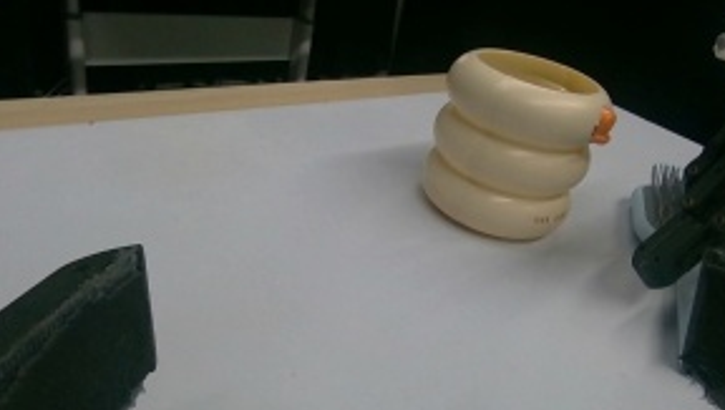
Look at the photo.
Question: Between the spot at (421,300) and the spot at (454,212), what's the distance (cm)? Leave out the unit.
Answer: 8.4

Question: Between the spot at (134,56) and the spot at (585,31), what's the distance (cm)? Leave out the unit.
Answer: 126.5

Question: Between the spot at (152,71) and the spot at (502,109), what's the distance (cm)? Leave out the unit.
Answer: 164.4

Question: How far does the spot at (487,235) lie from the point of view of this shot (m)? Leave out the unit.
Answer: 0.354

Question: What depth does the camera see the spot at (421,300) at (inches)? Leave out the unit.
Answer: 11.2

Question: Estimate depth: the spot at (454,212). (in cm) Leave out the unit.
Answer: 35.0

